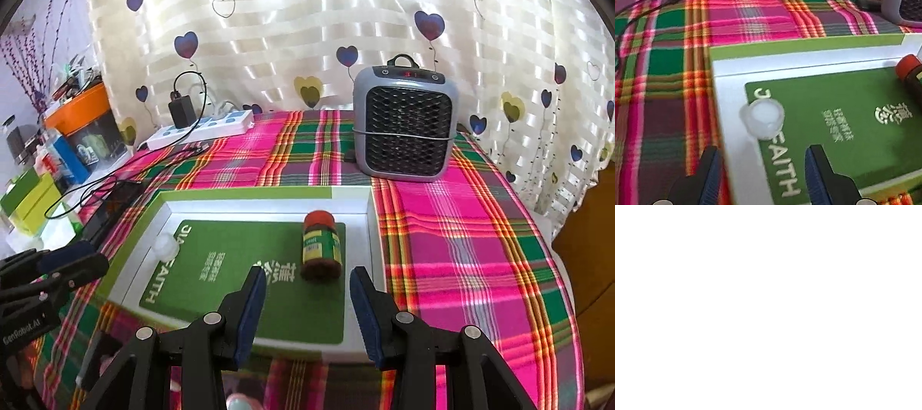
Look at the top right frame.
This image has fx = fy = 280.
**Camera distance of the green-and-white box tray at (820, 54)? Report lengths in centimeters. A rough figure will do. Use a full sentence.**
The distance from the camera to the green-and-white box tray at (820, 54) is 26 centimetres.

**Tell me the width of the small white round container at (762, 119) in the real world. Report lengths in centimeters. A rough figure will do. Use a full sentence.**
The small white round container at (762, 119) measures 3 centimetres across.

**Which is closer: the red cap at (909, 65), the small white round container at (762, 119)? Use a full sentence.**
Depth-wise, of the red cap at (909, 65) and the small white round container at (762, 119), the nearer is the small white round container.

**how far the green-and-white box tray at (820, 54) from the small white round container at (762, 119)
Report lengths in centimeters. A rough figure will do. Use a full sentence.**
The vector from the green-and-white box tray at (820, 54) to the small white round container at (762, 119) has a length of 10 centimetres.

